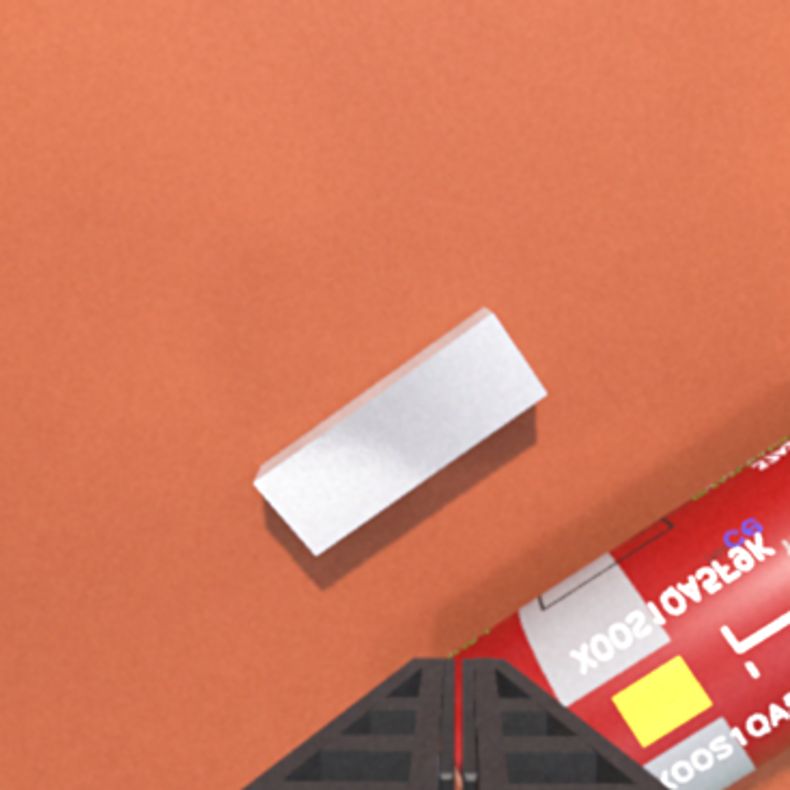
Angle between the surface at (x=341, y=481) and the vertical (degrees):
90
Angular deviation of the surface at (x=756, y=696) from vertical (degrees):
80
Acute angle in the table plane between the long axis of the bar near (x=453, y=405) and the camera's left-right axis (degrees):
36
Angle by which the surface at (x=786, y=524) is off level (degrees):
61
